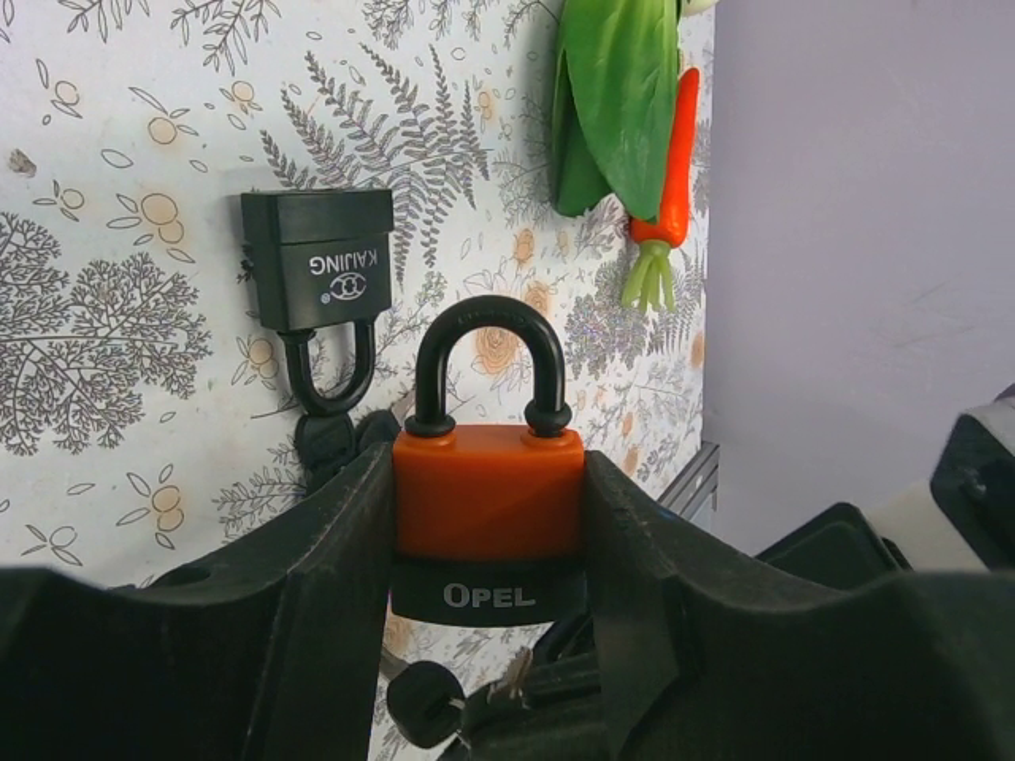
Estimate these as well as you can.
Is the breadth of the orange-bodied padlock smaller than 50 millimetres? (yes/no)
Yes
